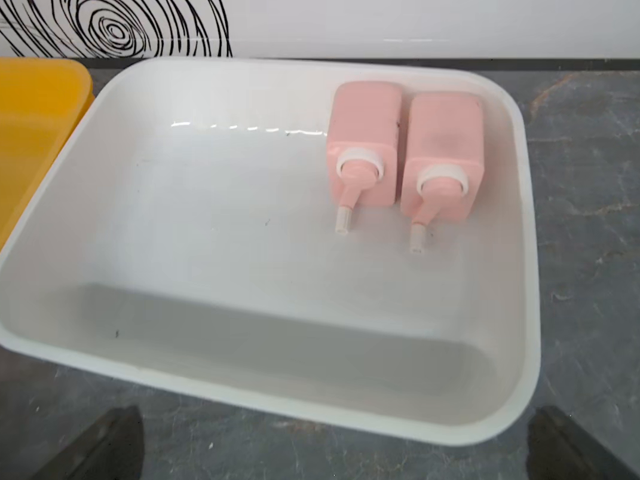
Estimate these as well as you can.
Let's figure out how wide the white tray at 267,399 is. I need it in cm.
about 25.0 cm
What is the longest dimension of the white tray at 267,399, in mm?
about 354 mm
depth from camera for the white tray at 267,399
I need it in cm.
about 21.3 cm
